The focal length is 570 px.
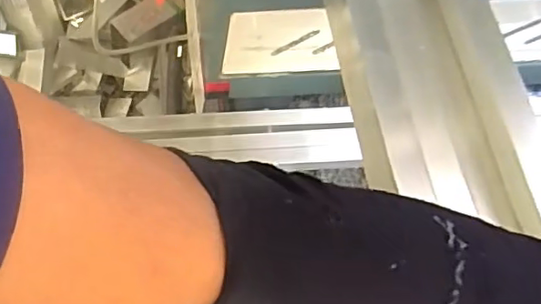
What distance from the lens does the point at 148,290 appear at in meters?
0.180

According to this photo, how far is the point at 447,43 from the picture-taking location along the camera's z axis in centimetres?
55.0

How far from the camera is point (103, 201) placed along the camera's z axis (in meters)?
0.169

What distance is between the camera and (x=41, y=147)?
15.7cm

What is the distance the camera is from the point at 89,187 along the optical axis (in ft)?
0.545

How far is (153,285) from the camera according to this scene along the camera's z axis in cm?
18.1

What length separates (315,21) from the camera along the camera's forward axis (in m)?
0.747

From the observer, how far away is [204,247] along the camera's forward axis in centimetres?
19.2

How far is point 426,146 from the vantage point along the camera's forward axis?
501 millimetres

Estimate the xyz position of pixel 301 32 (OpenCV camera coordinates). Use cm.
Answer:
(3.0, -15.3, 76.4)

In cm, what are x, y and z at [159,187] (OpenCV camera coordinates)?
(-3.8, 1.2, 18.7)

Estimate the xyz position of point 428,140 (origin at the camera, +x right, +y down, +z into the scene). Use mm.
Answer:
(117, -9, 503)
